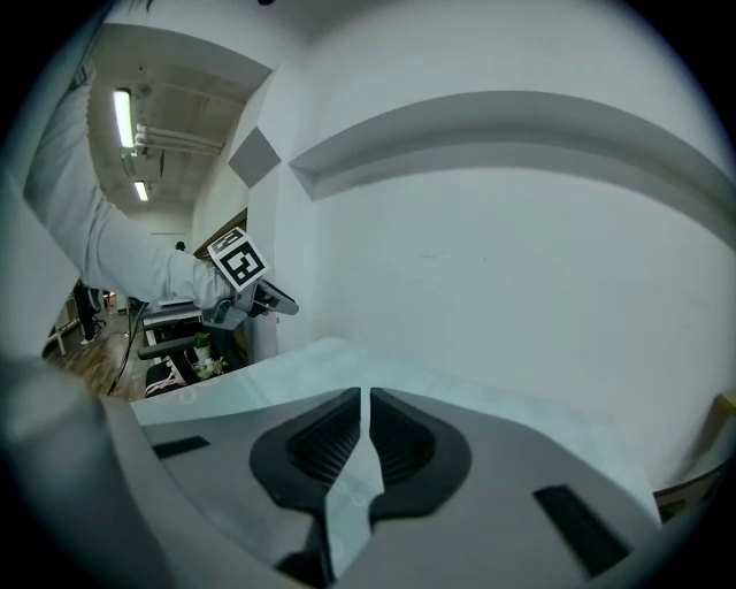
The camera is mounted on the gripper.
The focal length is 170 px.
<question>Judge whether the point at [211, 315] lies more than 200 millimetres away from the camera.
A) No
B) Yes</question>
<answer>B</answer>
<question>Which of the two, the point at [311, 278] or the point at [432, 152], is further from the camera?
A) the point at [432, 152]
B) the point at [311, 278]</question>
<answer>B</answer>
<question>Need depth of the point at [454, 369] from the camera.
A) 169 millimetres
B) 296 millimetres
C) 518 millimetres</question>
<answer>C</answer>
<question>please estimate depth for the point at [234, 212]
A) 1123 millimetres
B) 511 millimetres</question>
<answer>A</answer>
